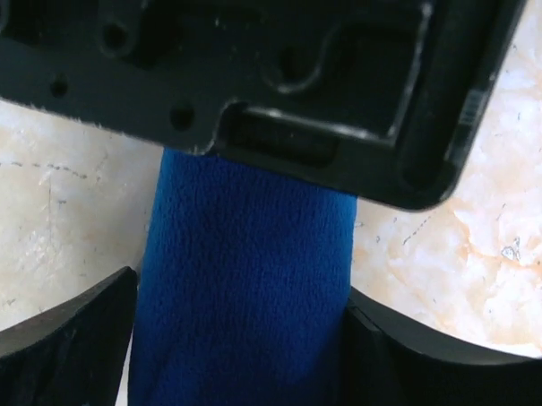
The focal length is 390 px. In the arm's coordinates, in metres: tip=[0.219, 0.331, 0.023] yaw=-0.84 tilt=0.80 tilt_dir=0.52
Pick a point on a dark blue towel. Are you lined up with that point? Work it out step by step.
Dark blue towel: pixel (245, 286)
Spot straight below the gripper: (223, 271)
Error right in the image ≈ -0.006 m (measured in the arm's xy plane; from this camera angle, the point appears right of the landing spot)
Error up in the image ≈ 0.010 m (measured in the arm's xy plane; from this camera angle, the point appears below the landing spot)
Image right, in the arm's axes = (cos(yaw), sin(yaw)) = (cos(-0.84), sin(-0.84)) = (0.667, -0.745)
Image up, in the arm's axes = (-sin(yaw), cos(yaw)) = (0.745, 0.667)
Move = error right * image right + error up * image up = -0.006 * (0.667, -0.745) + 0.010 * (0.745, 0.667) = (0.003, 0.011) m
Goal = tip + move = (0.219, 0.331) + (0.003, 0.011) = (0.222, 0.342) m
Distance to move = sqrt(0.003^2 + 0.011^2) = 0.011 m
Lined up (within 0.02 m)? 0.011 < 0.02, so yes
